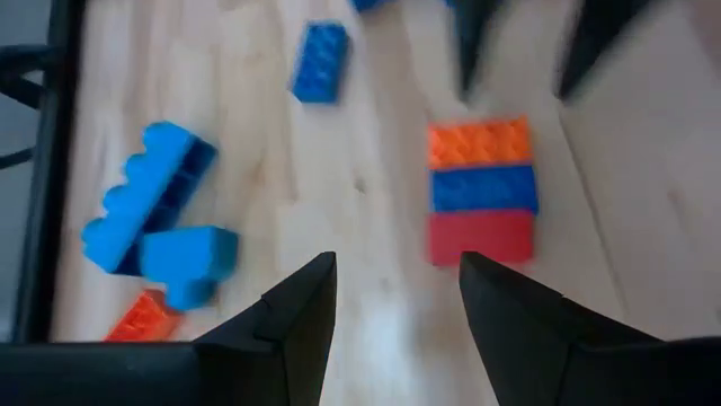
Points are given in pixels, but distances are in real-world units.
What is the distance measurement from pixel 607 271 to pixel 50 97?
0.528m

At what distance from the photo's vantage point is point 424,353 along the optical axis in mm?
235

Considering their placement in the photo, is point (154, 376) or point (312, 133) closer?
point (154, 376)

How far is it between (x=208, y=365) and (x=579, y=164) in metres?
0.260

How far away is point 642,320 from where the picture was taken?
20.8cm

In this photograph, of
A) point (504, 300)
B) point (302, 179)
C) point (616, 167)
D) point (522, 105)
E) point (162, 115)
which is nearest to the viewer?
point (504, 300)

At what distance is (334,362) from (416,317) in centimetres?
6.5

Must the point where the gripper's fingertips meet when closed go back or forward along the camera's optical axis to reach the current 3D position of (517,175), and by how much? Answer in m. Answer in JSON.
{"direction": "forward", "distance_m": 0.118}

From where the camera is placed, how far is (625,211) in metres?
0.224

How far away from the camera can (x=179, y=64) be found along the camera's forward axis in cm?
36.4

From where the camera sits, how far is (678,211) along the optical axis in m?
0.216

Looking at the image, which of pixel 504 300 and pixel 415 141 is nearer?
pixel 504 300

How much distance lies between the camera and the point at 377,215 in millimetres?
268

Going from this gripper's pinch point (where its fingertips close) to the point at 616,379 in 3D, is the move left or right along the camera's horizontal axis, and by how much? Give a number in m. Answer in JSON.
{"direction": "right", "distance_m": 0.024}

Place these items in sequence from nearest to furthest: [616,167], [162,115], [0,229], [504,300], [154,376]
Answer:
[154,376] → [504,300] → [616,167] → [162,115] → [0,229]

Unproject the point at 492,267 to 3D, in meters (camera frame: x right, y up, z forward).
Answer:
(0.033, -0.016, 0.092)

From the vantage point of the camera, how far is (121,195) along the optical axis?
30.0cm

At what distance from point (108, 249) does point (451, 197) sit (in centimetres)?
26.8

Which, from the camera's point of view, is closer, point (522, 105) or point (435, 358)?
point (435, 358)

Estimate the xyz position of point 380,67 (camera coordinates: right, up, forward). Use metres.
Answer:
(0.013, 0.114, 0.299)

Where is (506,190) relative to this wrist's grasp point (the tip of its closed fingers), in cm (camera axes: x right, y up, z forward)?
(7.8, 2.9, 11.7)

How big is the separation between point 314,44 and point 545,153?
19.7cm

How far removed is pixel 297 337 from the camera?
0.067m

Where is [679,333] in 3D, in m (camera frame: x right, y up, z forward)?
(0.177, -0.071, 0.202)

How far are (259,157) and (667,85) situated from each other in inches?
11.75

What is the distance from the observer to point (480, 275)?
0.292 ft

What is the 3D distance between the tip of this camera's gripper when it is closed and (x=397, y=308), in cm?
14.7
